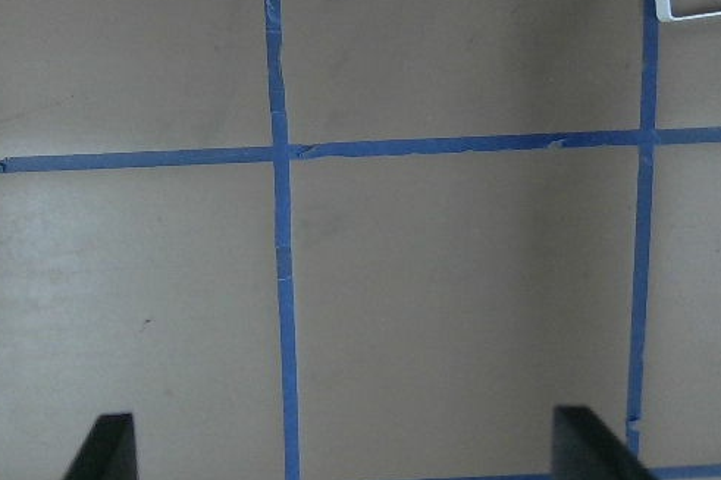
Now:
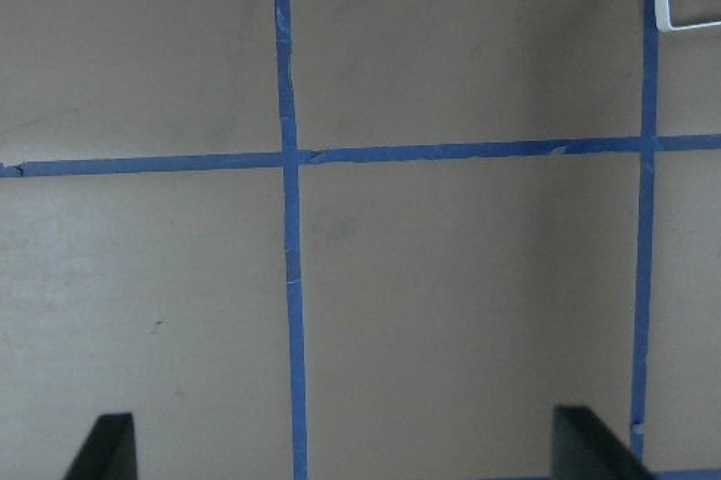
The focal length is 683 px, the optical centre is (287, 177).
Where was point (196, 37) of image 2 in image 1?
[183, 28]
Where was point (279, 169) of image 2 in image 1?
[270, 164]
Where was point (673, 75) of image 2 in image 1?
[673, 67]
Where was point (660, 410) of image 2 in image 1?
[656, 406]
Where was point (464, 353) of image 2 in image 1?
[459, 350]
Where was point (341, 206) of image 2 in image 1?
[333, 201]
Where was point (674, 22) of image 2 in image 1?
[675, 12]
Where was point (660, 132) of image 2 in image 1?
[659, 125]
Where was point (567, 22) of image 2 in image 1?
[565, 12]
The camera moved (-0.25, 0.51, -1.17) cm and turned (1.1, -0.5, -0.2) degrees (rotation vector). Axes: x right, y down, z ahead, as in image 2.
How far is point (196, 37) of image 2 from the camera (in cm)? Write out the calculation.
Same point in image 1: (183, 28)
Lens distortion: small
Corrected for the turn = (183, 28) rotated by (-1.1, 0.5, 0.2) degrees = (190, 42)
Shift in x = 190 - 196 = -6 px, too small to triangulate
Depth by eye ~ 44.4 cm
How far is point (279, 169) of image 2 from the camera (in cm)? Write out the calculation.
Same point in image 1: (270, 164)
Lens distortion: small
Corrected for the turn = (270, 164) rotated by (-1.1, 0.5, 0.2) degrees = (276, 177)
Shift in y = 177 - 169 = 8 px, too small to triangulate
Depth by eye ~ 45.6 cm
